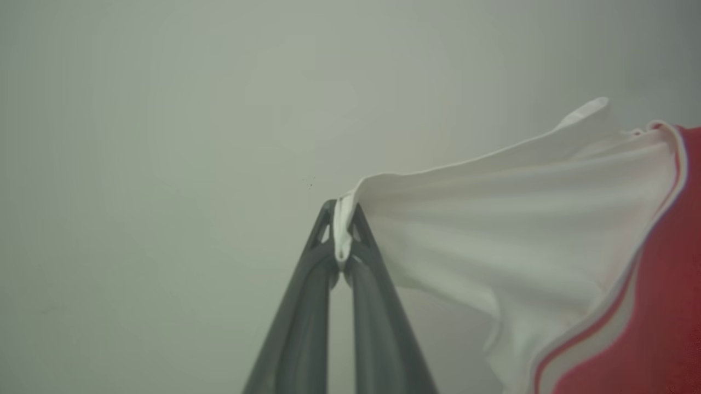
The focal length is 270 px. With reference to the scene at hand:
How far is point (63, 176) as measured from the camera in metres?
0.367

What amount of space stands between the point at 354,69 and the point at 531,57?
285 millimetres

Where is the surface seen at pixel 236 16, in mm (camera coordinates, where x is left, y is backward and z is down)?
(162, -380, -243)

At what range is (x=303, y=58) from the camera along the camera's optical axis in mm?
390

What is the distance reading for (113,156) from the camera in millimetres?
369

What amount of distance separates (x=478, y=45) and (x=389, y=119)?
18.2 centimetres

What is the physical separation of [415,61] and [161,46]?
1.205ft

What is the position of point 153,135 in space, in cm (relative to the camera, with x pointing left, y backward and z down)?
(27.7, -37.3, -7.1)

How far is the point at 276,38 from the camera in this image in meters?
0.388

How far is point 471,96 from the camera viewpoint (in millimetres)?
417

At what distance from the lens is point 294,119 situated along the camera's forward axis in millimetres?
391

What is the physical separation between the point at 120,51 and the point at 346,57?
0.319m

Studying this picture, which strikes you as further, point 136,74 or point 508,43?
point 508,43

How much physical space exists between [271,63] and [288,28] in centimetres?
6.0

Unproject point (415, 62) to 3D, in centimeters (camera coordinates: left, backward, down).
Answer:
(-9.9, -40.5, -18.7)

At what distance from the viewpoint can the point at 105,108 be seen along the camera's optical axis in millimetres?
366

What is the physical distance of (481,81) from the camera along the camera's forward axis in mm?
416

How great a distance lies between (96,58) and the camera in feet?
1.190

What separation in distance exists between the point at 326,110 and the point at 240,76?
0.430 feet

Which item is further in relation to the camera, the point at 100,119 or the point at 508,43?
the point at 508,43
